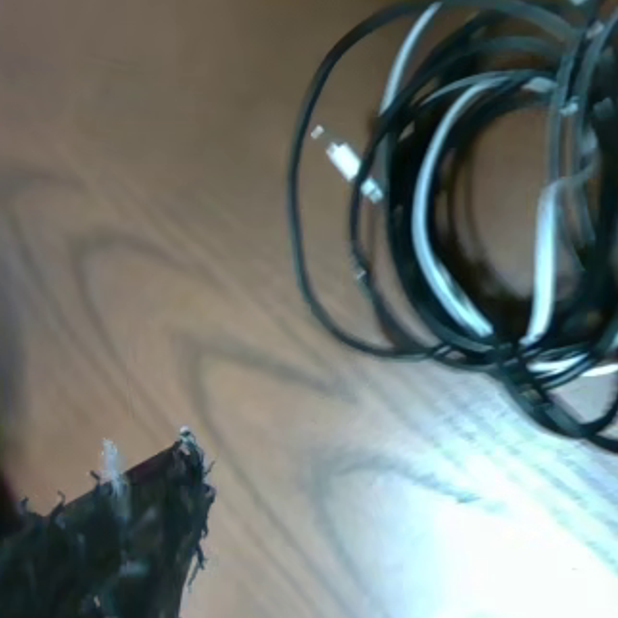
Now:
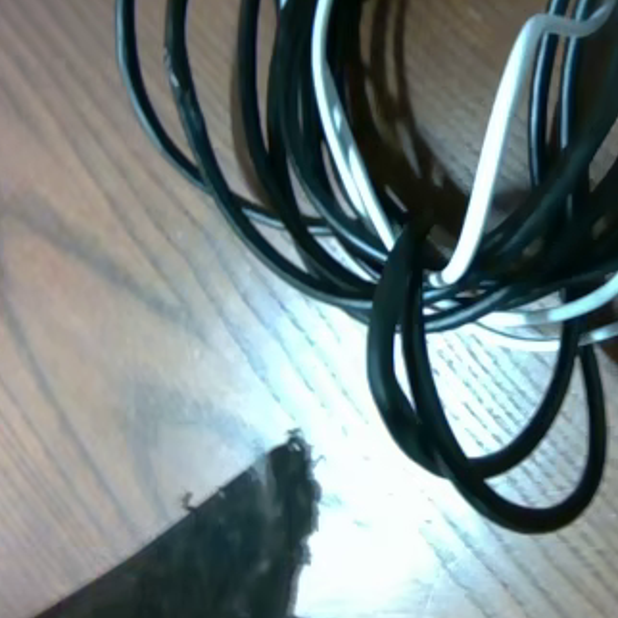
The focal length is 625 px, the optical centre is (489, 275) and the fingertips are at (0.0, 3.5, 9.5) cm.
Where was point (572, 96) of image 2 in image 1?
[589, 213]
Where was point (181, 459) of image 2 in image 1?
[351, 499]
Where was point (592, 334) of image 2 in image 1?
out of view
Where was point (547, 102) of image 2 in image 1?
[574, 222]
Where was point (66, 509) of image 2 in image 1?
[262, 572]
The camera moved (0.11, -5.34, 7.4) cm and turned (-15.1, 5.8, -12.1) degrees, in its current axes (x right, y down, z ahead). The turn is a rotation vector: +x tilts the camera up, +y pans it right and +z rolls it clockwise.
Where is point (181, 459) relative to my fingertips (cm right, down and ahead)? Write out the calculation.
Match in image 1: (351, 499)
Lens distortion: small
Without the rotation = (351, 499) rotated by (15.1, -5.8, 12.1) degrees = (265, 291)
Shift in y = 291 − 459 = -168 px
Pixels from centre = 291 − 275 = 16 px
Depth = (focal length × move down − pixels from centre × move ahead) ÷ shift = (625 × (-5.34) − 16 × 7.4) ÷ (-168) = (-3337.5 − 118.4) ÷ (-168) = -3455.9 ÷ (-168) = 20.6 cm
Right of the camera = (x − centre x) × depth ÷ focal length = (181 − 489) × 20.6 ÷ 625 = -10.2 cm
Down from the camera = (y − centre y) × depth ÷ focal length = (459 − 275) × 20.6 ÷ 625 = 6.1 cm
From the fingertips = (right, down, depth) − fingertips = (-10.2, 6.1, 20.6) − (0.0, 3.5, 9.5) = (-10.2, 2.6, 11.1) cm
Is that point where the fingertips would close? no
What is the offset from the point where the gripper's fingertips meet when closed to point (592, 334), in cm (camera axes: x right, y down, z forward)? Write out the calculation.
Match in image 1: out of view, so can't triangulate
Depth ≈ 15.0 cm
Right of the camera = (x − centre x) × depth ÷ focal length = (592 − 489) × 15.0 ÷ 625 = 2.5 cm
Down from the camera = (y − centre y) × depth ÷ focal length = (334 − 275) × 15.0 ÷ 625 = 1.4 cm
From the fingertips = (right, down, depth) − fingertips = (2.5, 1.4, 15.0) − (0.0, 3.5, 9.5) = (2.5, -2.1, 5.5) cm
Is that point where the fingertips would close? no
